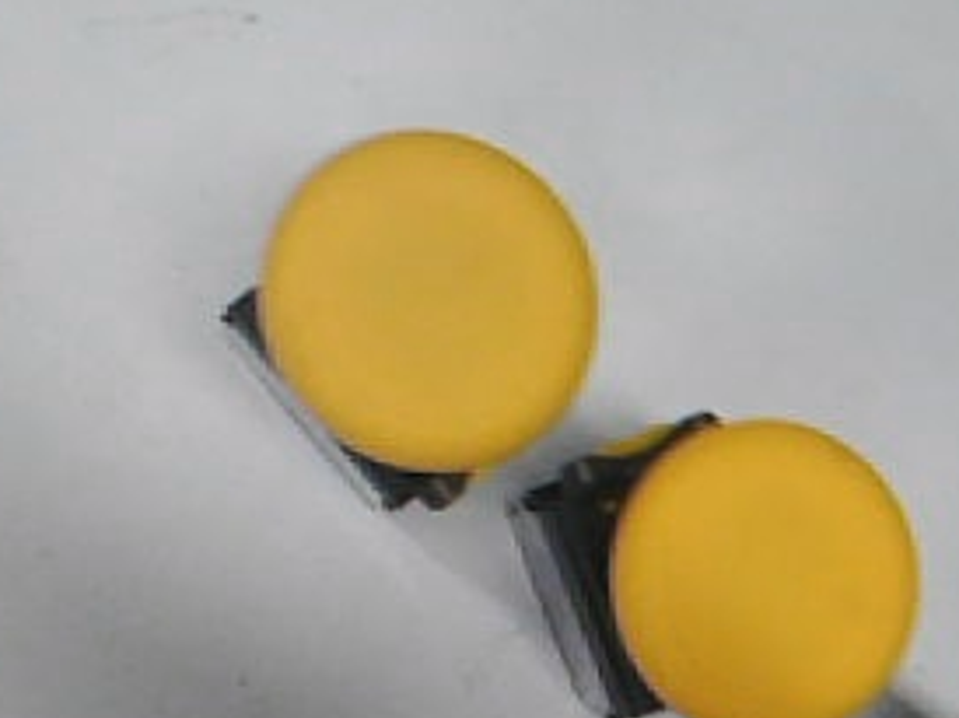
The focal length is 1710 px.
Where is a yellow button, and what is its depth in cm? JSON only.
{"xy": [432, 288], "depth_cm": 19.3}
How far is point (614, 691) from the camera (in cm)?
24.4
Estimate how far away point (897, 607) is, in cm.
20.7
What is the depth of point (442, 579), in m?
0.267
